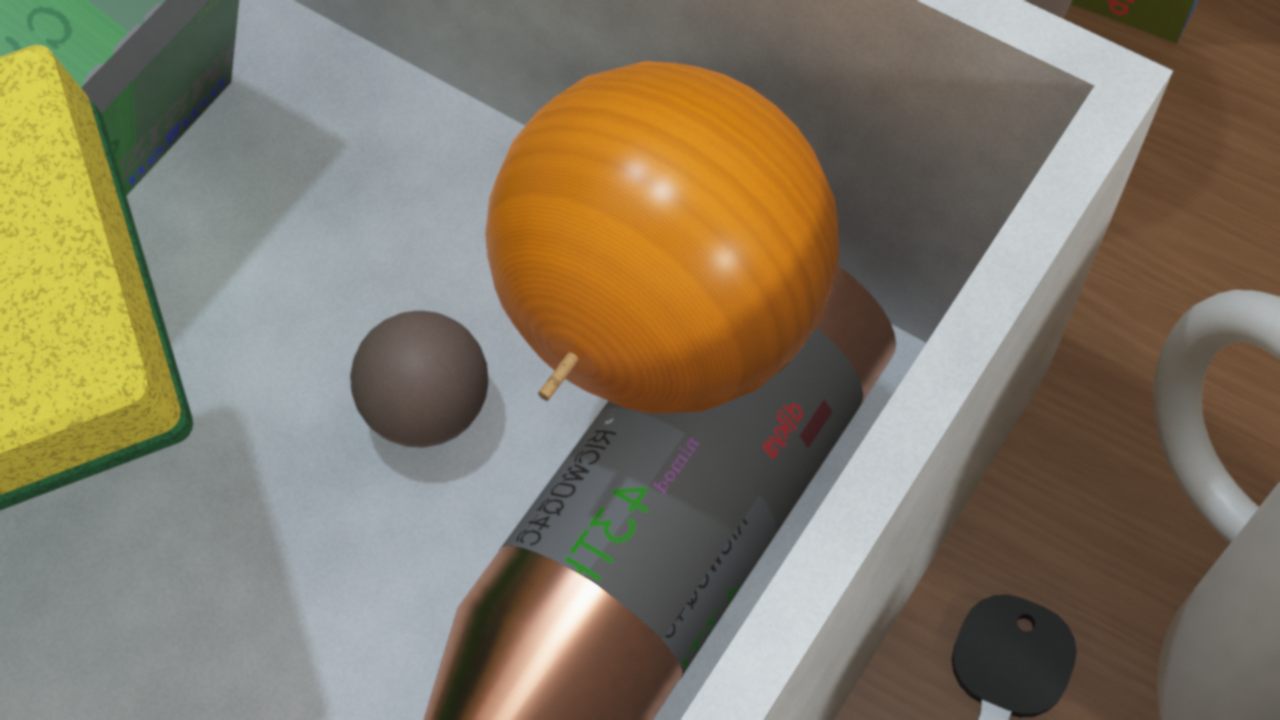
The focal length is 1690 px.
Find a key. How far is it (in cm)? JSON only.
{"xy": [1013, 657], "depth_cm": 37.2}
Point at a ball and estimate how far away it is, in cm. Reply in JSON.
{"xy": [419, 379], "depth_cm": 37.5}
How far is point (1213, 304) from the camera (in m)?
0.322
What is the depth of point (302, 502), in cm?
39.5
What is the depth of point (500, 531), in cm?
39.0
